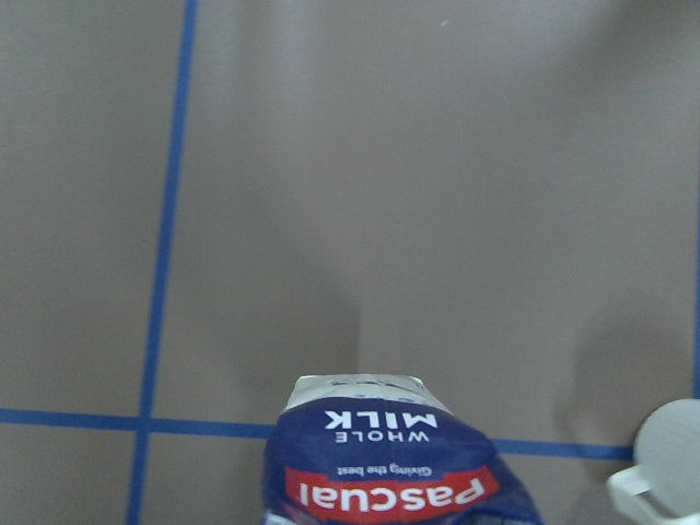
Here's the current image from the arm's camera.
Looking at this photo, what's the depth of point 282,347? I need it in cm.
37.2
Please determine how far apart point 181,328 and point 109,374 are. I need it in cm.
6.1
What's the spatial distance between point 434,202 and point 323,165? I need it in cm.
8.7
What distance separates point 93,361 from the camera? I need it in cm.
37.0
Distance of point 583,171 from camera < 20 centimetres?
No
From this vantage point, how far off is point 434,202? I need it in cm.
37.8
